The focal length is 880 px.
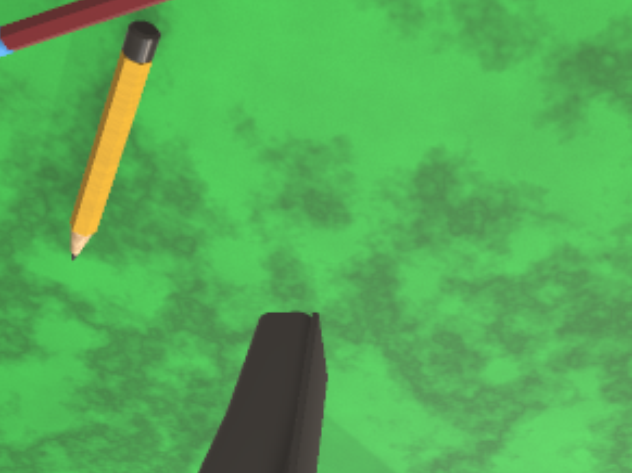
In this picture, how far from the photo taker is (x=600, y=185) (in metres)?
0.27

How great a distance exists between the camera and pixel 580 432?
1.146 feet

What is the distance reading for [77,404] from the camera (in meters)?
0.37

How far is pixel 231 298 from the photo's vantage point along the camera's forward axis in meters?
0.32

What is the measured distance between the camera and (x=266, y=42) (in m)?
0.26

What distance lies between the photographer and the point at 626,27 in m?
0.24

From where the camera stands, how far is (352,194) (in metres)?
0.29
